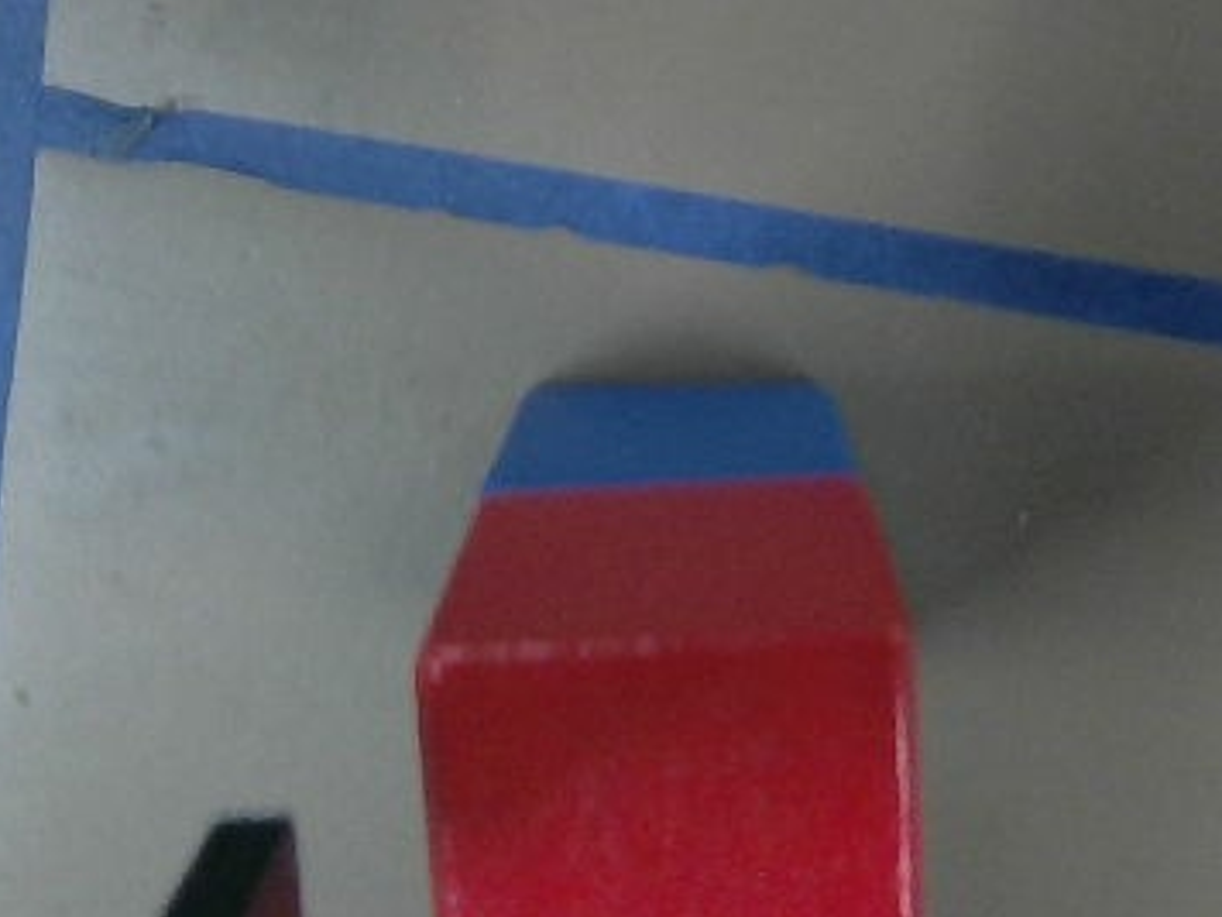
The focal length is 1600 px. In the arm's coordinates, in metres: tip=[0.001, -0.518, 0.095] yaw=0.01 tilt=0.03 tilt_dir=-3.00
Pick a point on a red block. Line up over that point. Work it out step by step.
Red block: at (667, 678)
Spot straight below the gripper: (773, 843)
Offset right in the image ≈ -0.010 m
Offset up in the image ≈ 0.018 m
Image right, in the arm's axes = (cos(yaw), sin(yaw)) = (cos(0.01), sin(0.01)) = (1.000, 0.010)
Image up, in the arm's axes = (-sin(yaw), cos(yaw)) = (-0.010, 1.000)
Move = offset right × image right + offset up × image up = -0.010 × (1.000, 0.010) + 0.018 × (-0.010, 1.000) = (-0.010, 0.018) m
Goal = tip + move = (0.001, -0.518) + (-0.010, 0.018) = (-0.009, -0.500) m
Length of the move = √((-0.010)² + 0.018²) = 0.021 m
Lined up before the move (within 0.02 m)? 0.021 ≥ 0.02, so no
